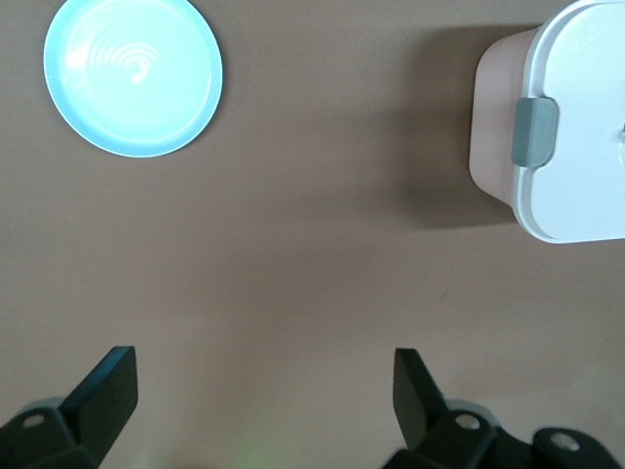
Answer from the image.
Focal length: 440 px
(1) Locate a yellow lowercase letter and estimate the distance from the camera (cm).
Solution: yellow lowercase letter not found
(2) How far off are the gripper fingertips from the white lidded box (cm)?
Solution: 41.2 cm
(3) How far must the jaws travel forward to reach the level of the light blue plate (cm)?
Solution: 33.3 cm
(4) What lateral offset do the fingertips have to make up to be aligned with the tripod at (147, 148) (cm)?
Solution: tripod not visible
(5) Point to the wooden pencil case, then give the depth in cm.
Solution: no wooden pencil case visible
